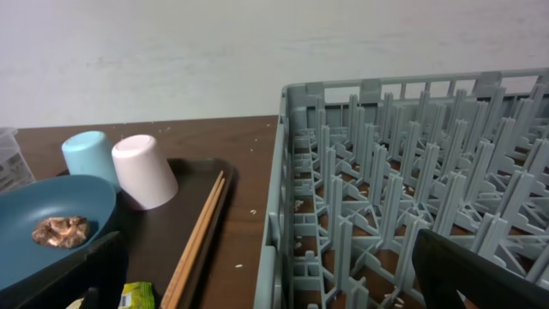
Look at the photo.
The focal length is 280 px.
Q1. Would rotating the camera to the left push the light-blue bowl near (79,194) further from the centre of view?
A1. no

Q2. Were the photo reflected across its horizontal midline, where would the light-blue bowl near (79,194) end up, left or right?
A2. left

